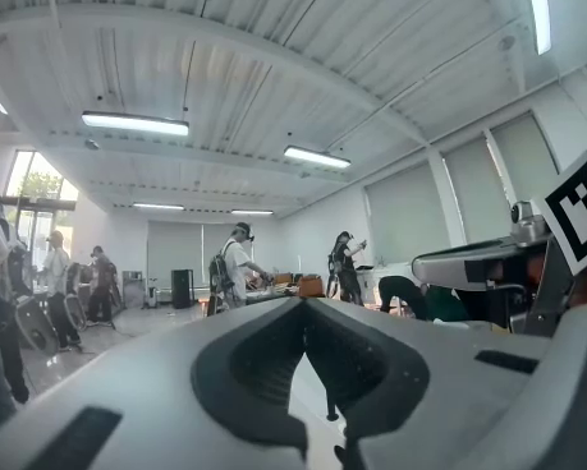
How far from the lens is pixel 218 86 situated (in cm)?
160.9

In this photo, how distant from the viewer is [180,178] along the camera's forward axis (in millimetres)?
3672

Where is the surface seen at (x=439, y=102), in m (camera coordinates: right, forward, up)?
(2.065, 1.902, 1.796)

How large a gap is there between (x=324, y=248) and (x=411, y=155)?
3.281 m

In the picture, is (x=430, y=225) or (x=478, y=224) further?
(x=430, y=225)

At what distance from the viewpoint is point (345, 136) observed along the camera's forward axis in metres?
2.428

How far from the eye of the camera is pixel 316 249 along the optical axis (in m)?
5.716

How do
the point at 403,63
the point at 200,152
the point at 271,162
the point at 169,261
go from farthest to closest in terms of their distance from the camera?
the point at 169,261 > the point at 271,162 > the point at 200,152 > the point at 403,63

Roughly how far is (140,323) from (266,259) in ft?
13.071

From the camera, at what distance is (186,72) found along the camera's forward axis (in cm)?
134.9

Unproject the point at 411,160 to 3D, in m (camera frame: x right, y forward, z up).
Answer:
(2.275, 3.162, 1.387)

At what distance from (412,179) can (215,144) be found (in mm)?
3642

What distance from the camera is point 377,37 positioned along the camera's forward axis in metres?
1.101

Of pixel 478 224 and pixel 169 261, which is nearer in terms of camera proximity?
pixel 478 224

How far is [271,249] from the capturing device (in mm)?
6540

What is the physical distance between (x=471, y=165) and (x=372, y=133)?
5.894 feet

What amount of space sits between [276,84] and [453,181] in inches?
126.68

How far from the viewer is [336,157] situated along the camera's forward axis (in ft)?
9.447

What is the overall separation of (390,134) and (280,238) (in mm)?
4733

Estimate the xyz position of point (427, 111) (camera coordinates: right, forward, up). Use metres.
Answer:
(2.006, 2.127, 1.773)

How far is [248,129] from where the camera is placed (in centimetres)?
243.1

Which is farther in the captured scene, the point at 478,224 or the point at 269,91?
the point at 478,224

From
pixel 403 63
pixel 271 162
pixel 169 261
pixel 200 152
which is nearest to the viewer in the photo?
pixel 403 63
